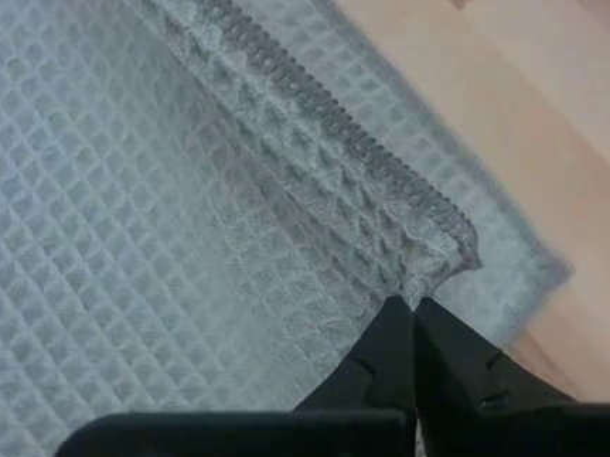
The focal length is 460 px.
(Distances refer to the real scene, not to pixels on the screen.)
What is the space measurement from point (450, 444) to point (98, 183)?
0.423 ft

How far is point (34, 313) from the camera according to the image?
5.71 inches

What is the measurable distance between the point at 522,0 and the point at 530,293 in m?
0.11

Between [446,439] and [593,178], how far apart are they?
0.13 meters

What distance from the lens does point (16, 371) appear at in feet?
0.47

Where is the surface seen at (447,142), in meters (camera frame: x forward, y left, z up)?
(0.156, -0.050, 0.030)

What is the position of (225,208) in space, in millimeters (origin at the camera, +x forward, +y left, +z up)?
(149, 24, 6)

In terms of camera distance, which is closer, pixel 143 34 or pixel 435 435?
pixel 435 435

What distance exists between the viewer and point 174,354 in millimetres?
145

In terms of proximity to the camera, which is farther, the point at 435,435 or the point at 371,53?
the point at 371,53

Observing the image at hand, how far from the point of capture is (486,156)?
157 mm

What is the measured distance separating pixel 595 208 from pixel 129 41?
0.17m

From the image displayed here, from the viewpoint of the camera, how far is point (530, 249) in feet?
0.50

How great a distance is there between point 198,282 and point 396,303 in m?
0.07

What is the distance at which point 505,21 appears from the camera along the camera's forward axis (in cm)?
16.4

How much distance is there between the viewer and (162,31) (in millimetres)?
151

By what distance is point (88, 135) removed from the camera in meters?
0.15

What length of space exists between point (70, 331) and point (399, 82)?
0.13m

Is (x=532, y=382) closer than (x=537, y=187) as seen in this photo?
Yes

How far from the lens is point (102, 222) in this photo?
0.15m

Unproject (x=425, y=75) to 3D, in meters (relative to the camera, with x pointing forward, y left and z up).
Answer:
(0.160, -0.043, 0.055)
